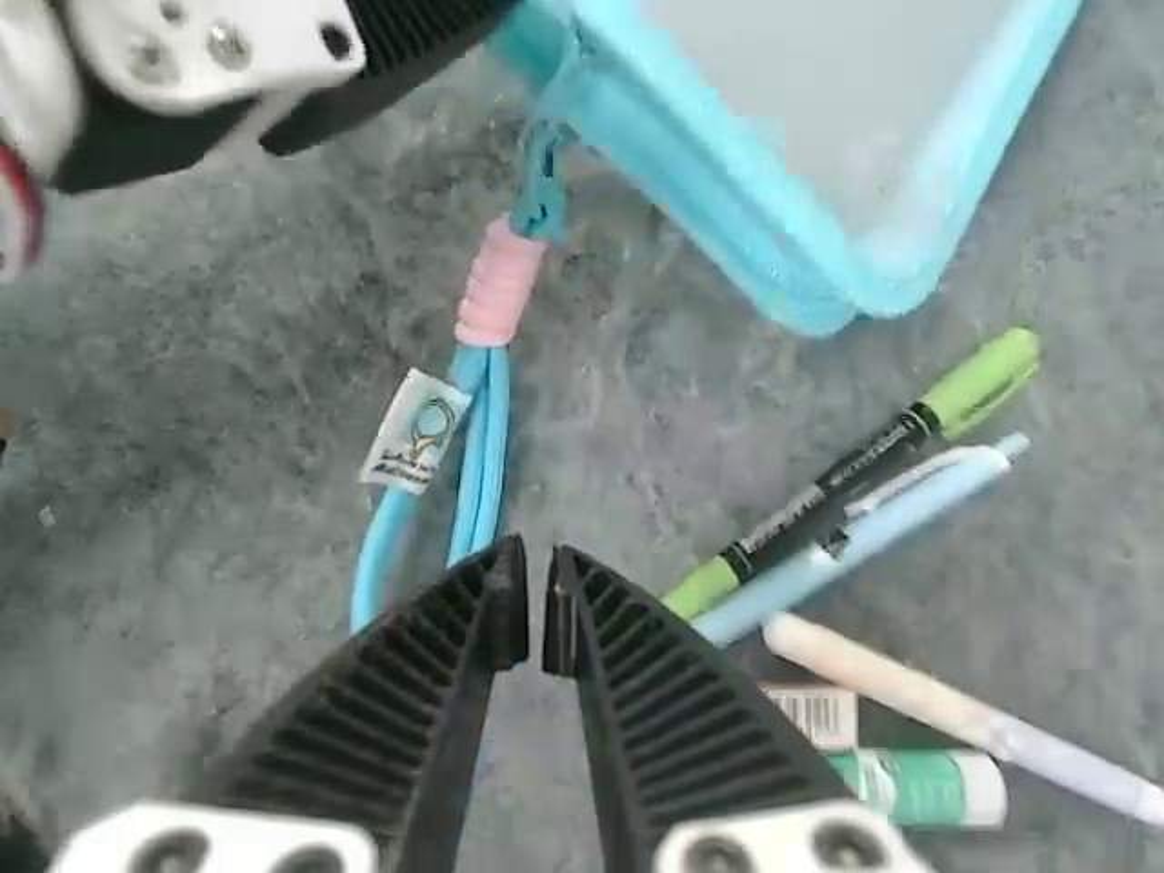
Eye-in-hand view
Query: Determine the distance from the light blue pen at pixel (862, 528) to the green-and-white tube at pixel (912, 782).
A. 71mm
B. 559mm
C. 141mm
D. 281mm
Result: A. 71mm
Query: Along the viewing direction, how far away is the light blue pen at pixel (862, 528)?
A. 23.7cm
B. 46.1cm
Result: A. 23.7cm
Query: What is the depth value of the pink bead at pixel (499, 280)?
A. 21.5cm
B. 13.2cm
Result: A. 21.5cm
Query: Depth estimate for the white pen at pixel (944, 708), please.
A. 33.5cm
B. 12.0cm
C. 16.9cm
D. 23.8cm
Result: D. 23.8cm
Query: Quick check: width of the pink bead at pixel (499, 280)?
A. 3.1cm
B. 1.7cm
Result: B. 1.7cm
